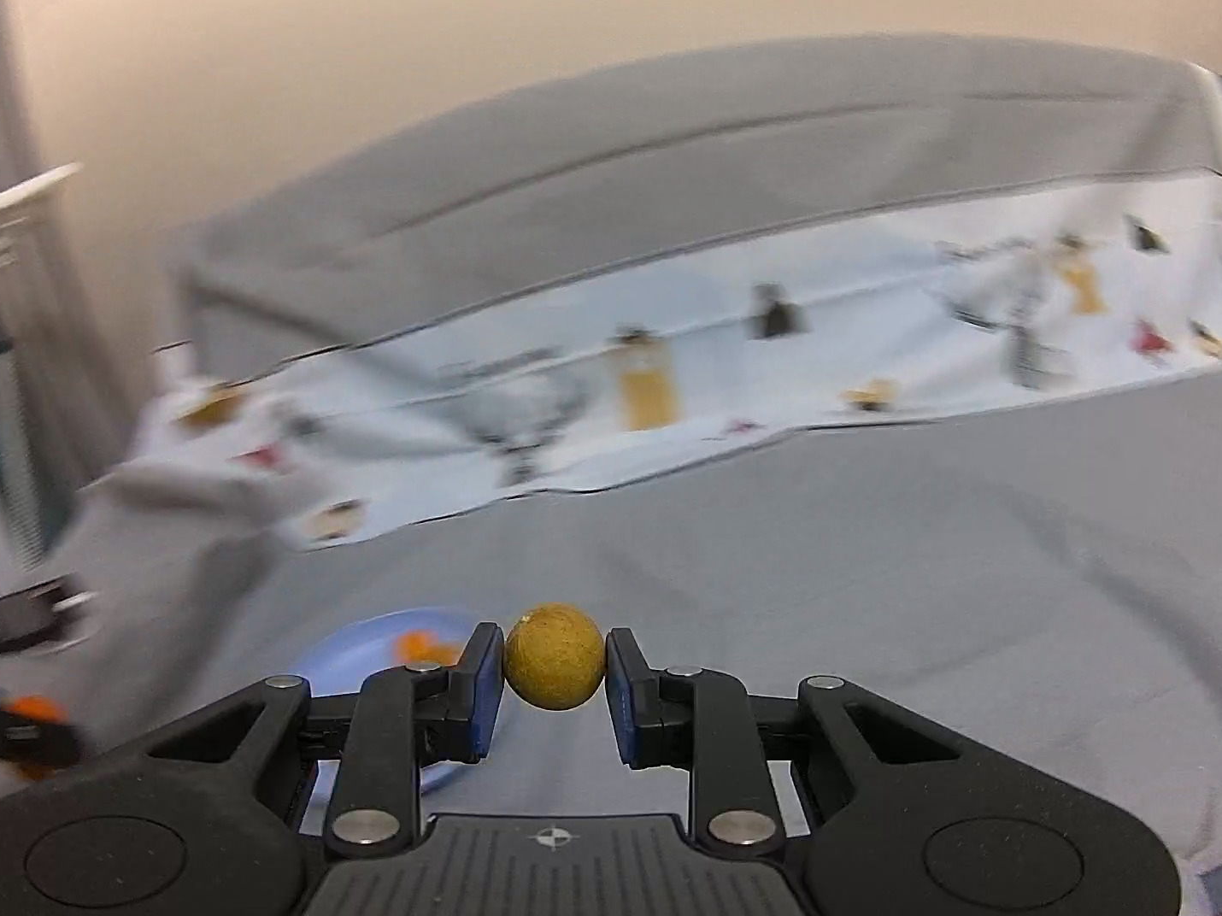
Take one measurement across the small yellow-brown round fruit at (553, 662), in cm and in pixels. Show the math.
Actual size: about 2.2 cm
Edge pixels: (547, 708), (562, 603)
Size in the image = sqrt((562 - 547)^2 + (708 - 603)^2) = 106 px
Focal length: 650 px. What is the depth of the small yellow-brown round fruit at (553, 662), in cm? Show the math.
Distance from the camera = focal length * actual size / size in the image = 650 * 2.2 / 106 = 13.5 cm
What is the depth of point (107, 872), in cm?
4.1
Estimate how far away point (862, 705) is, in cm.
8.2
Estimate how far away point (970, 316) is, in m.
0.604
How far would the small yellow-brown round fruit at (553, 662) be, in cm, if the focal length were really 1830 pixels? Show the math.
Distance from the camera = focal length * actual size / size in the image = 1830 * 2.2 / 106 = 38.0 cm
